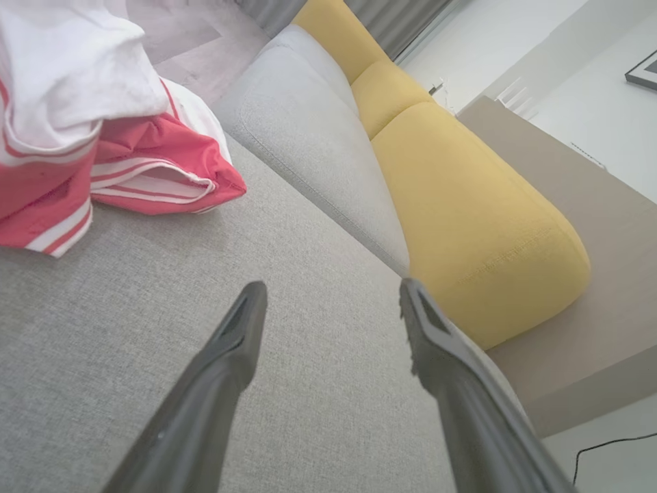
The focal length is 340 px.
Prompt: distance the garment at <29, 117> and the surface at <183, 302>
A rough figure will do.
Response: roughly 13 centimetres

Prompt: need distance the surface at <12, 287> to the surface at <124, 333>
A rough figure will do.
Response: roughly 6 centimetres

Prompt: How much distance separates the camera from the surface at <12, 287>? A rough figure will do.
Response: roughly 16 centimetres

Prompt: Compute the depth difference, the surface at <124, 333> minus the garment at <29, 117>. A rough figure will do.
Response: roughly 5 centimetres

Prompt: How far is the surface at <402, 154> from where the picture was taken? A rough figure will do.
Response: roughly 135 centimetres

